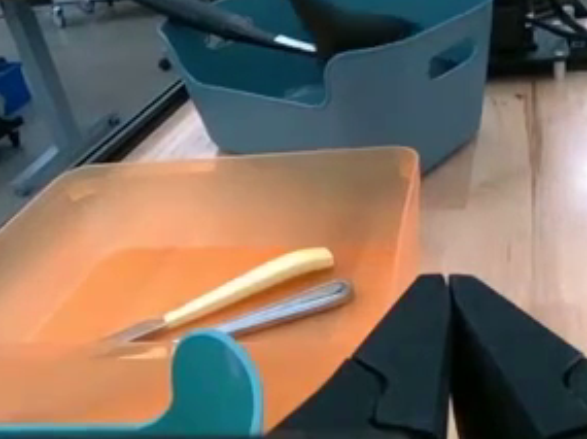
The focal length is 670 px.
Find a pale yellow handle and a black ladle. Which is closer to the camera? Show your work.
Pale yellow handle: at (297, 262), depth ≈ 43.2 cm
Black ladle: at (338, 34), depth ≈ 49.8 cm
Comparison: 43.2 < 49.8
Closer to the camera: pale yellow handle
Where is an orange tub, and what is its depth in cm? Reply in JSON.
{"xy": [132, 235], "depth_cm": 49.0}
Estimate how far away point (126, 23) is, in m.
5.200
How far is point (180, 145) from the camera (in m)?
0.679
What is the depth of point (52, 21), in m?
5.518
